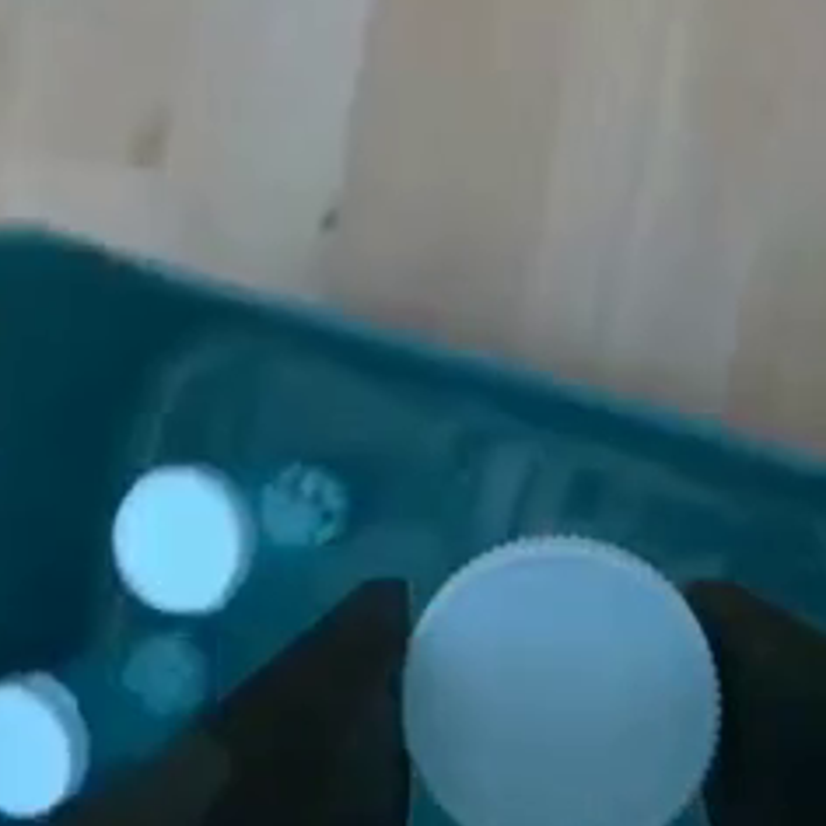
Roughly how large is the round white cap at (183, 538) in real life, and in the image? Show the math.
Physical size ≈ 2.7 cm
Edges: (183, 467), (183, 614)
Size in the image = 614 - 467 = 147 px
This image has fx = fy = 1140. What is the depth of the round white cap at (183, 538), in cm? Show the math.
Distance from the camera = focal length · physical size / size in the image = 1140 · 2.7 / 147 = 20.9 cm
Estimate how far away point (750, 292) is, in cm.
23.6
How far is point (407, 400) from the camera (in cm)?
25.6
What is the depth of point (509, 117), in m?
0.25
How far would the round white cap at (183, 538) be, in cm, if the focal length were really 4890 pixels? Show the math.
Distance from the camera = focal length · physical size / size in the image = 4890 · 2.7 / 147 = 89.8 cm
